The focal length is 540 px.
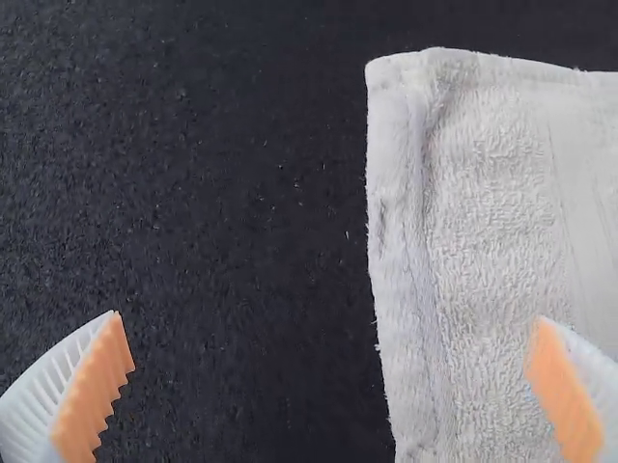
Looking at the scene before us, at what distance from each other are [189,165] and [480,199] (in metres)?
0.094

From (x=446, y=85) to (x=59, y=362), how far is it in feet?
0.491

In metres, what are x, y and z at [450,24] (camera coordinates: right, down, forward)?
(0.046, -0.085, 0.189)

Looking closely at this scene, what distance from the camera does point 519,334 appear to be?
15.3 cm

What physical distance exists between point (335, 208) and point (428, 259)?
32 millimetres

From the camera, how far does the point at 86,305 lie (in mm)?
151

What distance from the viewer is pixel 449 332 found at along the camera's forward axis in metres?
0.153

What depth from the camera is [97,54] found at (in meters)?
0.181

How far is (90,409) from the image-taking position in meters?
0.097

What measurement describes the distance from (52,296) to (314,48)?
126 millimetres

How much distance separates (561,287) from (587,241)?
20 millimetres

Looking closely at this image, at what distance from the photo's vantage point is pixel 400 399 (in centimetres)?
14.6

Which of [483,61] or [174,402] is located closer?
[174,402]

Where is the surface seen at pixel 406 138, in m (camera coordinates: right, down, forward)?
(0.024, -0.033, 0.168)

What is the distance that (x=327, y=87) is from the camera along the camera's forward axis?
0.177 m

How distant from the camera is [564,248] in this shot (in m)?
0.162

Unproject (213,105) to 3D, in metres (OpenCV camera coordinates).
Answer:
(-0.041, -0.046, 0.173)

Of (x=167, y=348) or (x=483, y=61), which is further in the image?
(x=483, y=61)

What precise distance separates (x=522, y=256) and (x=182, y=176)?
0.112 m

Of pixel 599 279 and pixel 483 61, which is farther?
pixel 483 61

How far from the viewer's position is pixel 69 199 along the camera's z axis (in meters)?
0.162
